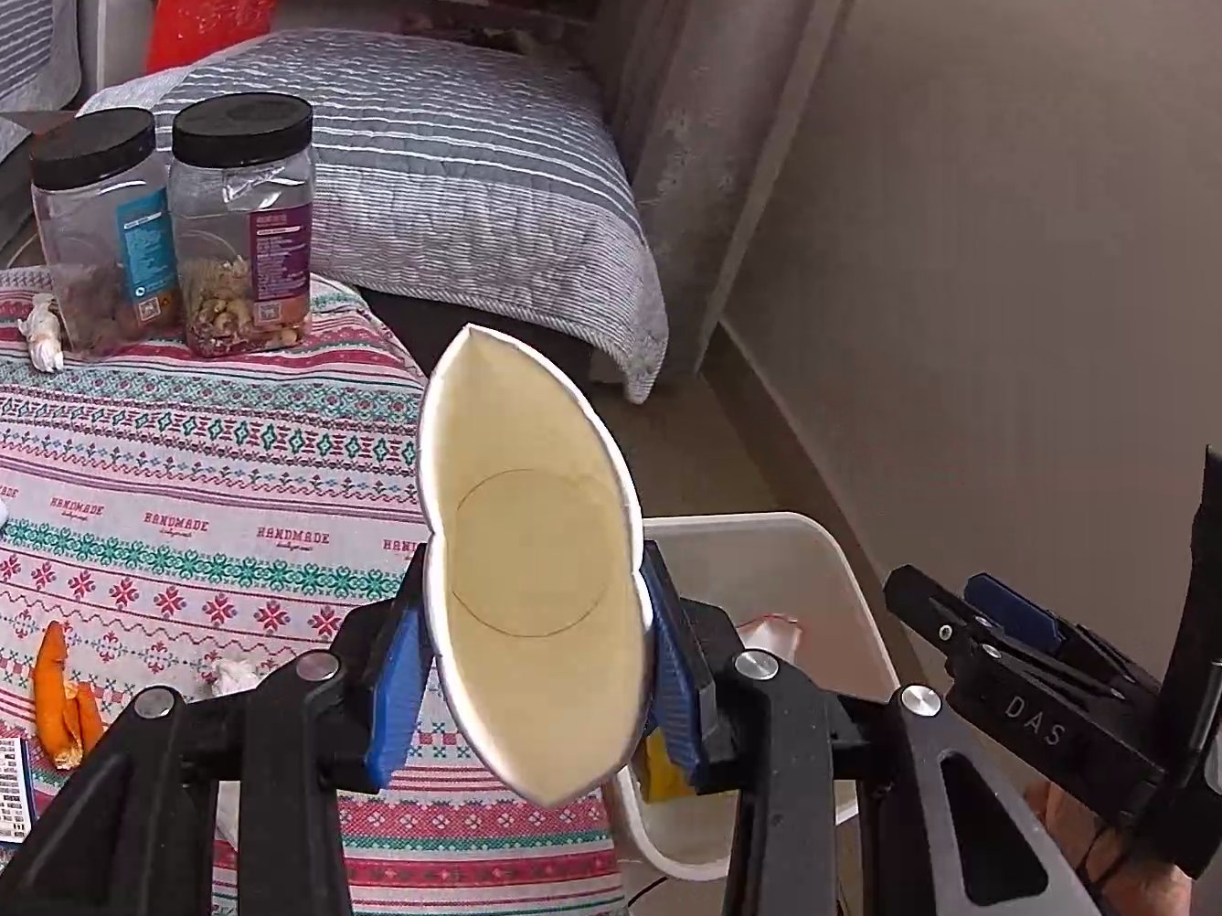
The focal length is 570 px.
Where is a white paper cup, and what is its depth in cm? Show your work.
Location: (540, 567)
Endpoints: (425, 574), (642, 554)
Size in the image = √((642 - 425)² + (574 - 554)²) = 218 px
Real size ≈ 4.2 cm
Depth = focal length × real size / size in the image = 570 × 4.2 / 218 = 11.0 cm
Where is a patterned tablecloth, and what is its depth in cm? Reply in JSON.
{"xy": [184, 512], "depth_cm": 27.3}
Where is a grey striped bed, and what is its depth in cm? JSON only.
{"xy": [440, 165], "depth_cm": 41.4}
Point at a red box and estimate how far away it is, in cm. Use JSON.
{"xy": [220, 0], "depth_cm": 51.7}
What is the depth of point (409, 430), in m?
0.353
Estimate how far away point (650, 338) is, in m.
0.530
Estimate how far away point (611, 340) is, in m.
0.442
